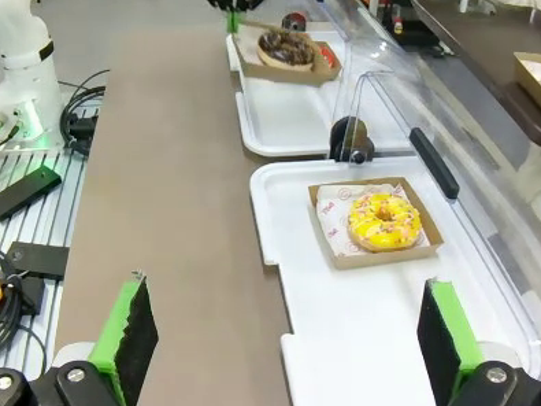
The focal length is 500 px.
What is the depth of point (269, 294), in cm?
55.2
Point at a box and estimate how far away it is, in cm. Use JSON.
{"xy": [365, 259], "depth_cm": 57.4}
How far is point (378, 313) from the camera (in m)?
0.525
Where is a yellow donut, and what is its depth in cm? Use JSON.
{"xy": [382, 221], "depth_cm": 60.3}
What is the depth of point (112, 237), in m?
0.612
